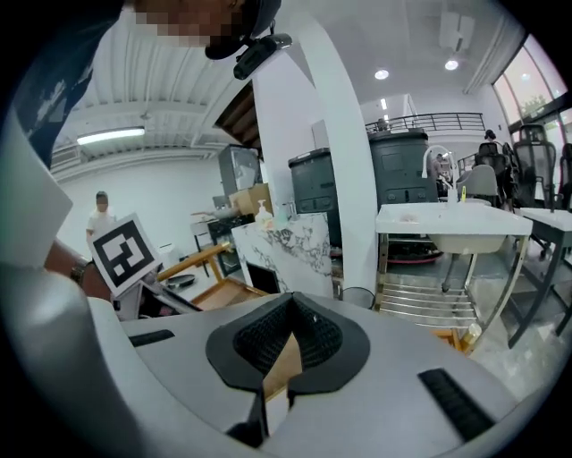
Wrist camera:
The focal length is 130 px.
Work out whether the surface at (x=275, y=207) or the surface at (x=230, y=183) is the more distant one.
The surface at (x=230, y=183).

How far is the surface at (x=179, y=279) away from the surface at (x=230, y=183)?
1.71 m.

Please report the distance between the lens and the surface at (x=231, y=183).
2.04 m.

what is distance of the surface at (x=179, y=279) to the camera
1.59 m.

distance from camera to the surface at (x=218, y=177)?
3.38 m.

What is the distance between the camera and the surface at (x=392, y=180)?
0.81 m.

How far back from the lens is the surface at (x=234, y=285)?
0.42 m.

